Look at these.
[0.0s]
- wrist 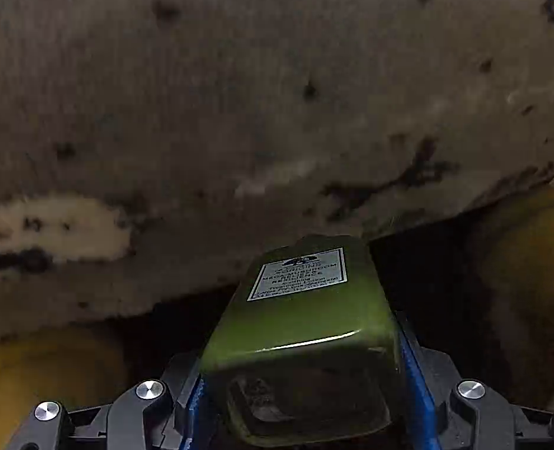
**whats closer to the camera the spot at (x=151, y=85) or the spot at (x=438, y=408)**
spot at (x=438, y=408)

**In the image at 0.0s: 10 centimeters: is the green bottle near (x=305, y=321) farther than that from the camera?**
no

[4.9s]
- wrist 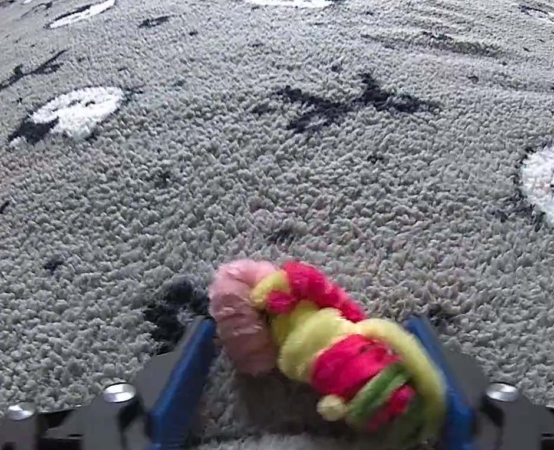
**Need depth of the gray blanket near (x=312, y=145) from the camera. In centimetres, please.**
17.2

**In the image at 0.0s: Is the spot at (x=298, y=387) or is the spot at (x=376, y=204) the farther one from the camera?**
spot at (x=376, y=204)

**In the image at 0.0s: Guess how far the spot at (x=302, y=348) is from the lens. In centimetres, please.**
7.3

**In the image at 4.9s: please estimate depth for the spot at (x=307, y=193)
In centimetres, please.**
15.2

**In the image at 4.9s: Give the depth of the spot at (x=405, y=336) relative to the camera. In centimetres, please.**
8.5

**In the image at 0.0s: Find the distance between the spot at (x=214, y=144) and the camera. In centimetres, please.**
14.4

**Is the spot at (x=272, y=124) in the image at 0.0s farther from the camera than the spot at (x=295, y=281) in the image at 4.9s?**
yes

